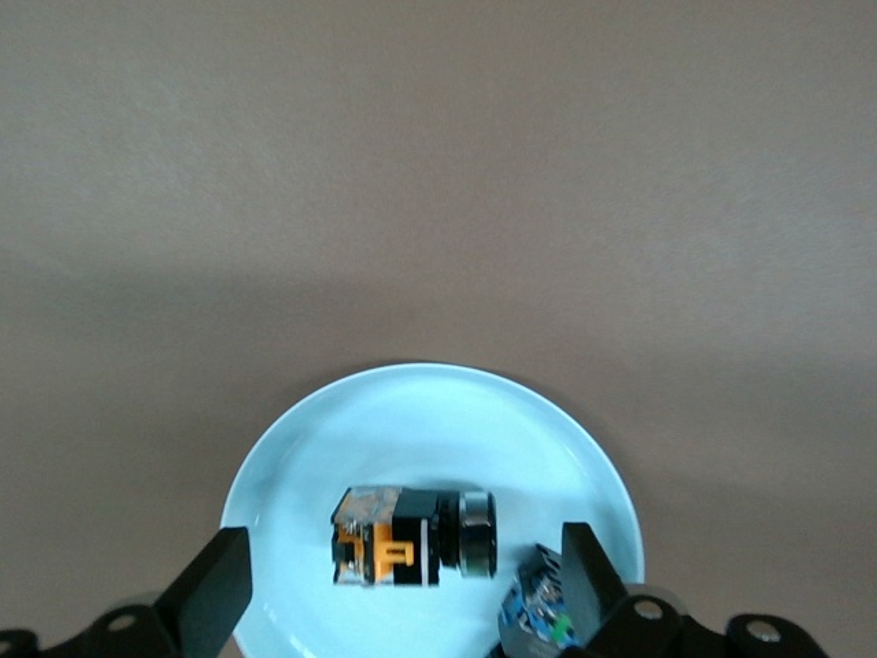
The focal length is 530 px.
vertical aim offset for the blue plate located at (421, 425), gripper frame ... up: 1.6 cm
the blue plate ahead of fingertips along the approach axis ... 7.4 cm
